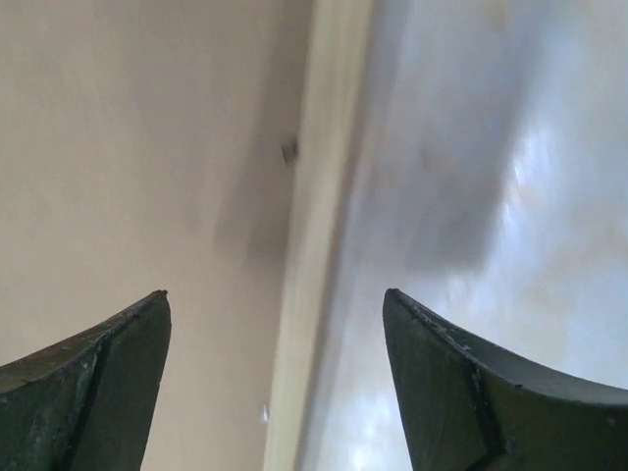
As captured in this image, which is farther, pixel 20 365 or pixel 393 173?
pixel 393 173

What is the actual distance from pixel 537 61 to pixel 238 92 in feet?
0.301

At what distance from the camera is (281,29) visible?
0.134 metres

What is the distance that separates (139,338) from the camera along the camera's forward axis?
0.112 meters

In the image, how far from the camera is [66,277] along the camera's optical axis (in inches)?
8.19

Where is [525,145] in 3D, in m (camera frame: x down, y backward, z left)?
(-0.027, -0.132, -0.064)

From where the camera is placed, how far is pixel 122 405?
0.099 m

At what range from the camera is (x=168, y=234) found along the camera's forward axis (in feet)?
0.592

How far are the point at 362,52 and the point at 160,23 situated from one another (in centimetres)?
7.0

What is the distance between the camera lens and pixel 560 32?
11.9 centimetres

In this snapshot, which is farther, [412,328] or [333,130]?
[333,130]

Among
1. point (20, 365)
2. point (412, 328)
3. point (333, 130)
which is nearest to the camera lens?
point (20, 365)

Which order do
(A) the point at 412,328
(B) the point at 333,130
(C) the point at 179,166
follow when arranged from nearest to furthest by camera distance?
1. (A) the point at 412,328
2. (B) the point at 333,130
3. (C) the point at 179,166

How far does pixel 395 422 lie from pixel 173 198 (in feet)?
0.461

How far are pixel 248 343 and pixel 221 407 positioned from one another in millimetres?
51

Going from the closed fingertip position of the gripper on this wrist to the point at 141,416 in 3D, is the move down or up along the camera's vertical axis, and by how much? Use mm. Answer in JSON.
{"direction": "down", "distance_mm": 29}

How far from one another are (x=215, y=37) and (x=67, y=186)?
0.324 ft

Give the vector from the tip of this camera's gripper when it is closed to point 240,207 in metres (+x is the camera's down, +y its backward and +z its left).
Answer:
(-0.032, -0.018, 0.016)

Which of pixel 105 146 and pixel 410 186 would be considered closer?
pixel 410 186

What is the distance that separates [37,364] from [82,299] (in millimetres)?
150

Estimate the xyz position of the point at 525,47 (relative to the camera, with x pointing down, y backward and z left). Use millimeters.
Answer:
(-53, -122, -59)

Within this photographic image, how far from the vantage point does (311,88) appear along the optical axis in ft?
0.459

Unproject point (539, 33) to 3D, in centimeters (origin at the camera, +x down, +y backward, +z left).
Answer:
(-5.5, -12.0, -6.2)

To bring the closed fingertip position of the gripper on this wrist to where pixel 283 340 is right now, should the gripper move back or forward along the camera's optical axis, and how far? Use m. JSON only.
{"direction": "forward", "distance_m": 0.042}

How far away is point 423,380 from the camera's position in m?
0.108

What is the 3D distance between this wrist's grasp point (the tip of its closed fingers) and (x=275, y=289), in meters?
0.031

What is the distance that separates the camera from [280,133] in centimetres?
14.9
